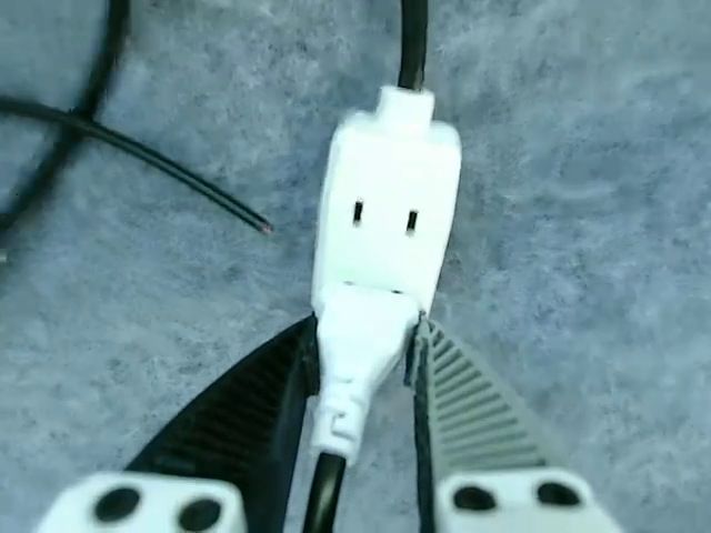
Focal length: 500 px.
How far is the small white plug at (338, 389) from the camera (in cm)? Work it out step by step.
True span ≈ 4.0 cm
Edge pixels: (314, 450), (379, 291)
Span in the image = sqrt((379 - 314)^2 + (450 - 291)^2) = 172 px
Distance = focal length * true span / span in the image = 500 * 4.0 / 172 = 11.6 cm
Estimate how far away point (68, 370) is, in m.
0.16
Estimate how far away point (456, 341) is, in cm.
11.7
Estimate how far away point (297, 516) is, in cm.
18.7
